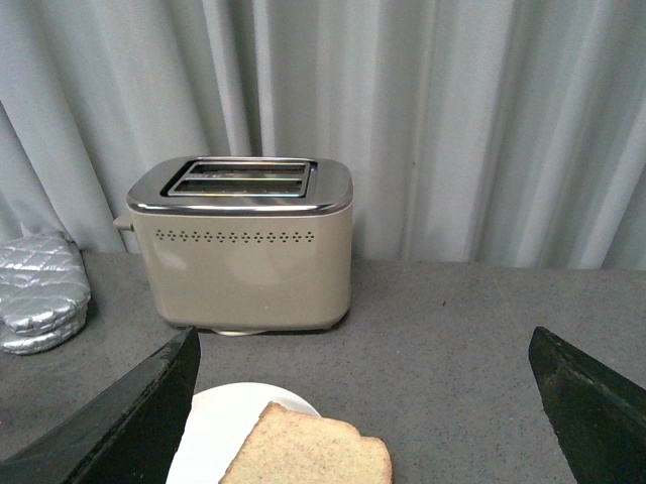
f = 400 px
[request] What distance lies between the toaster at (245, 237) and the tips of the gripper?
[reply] About 336 millimeters straight-line.
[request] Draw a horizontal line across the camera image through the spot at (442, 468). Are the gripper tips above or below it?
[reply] In the camera image, the gripper tips are above the spot at (442, 468).
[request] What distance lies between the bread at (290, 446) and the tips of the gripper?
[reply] About 296 millimeters straight-line.
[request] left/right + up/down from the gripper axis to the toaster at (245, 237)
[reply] Go 91 millimeters left and 133 millimeters down.
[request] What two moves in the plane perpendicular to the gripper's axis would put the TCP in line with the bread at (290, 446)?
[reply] Move 38 millimeters left and 258 millimeters down.
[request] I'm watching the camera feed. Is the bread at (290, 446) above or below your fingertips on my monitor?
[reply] The bread at (290, 446) appears below the fingertips in the image.
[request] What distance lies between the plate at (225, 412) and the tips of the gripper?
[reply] About 357 millimeters straight-line.
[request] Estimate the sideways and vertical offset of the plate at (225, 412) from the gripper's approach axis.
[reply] Move the gripper 108 millimeters left and 281 millimeters down.
